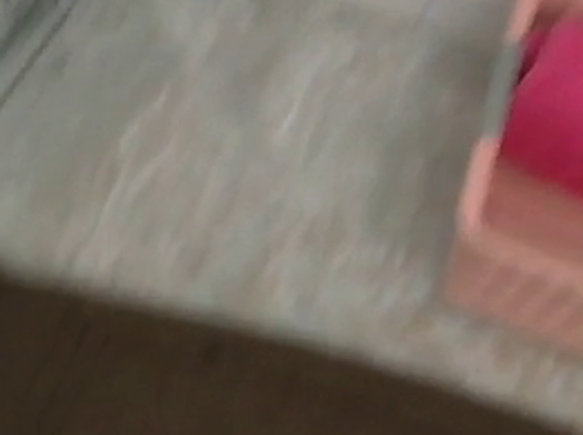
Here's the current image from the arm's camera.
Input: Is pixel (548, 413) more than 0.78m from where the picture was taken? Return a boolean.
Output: false
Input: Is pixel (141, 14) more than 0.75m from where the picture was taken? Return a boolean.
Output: false
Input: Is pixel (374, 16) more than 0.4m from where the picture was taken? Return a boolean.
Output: true
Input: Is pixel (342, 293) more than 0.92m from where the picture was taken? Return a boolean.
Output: false
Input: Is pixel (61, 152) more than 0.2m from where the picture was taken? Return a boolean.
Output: true
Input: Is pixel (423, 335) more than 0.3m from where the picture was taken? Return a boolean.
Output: true
